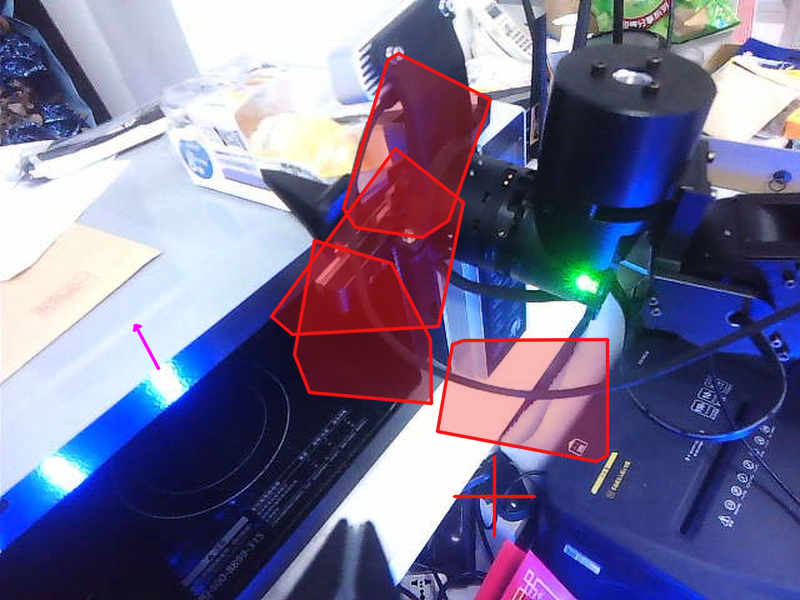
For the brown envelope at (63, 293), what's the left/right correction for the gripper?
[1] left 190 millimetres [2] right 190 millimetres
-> 1
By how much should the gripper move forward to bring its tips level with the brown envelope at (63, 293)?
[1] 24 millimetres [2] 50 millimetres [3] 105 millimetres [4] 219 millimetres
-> 4
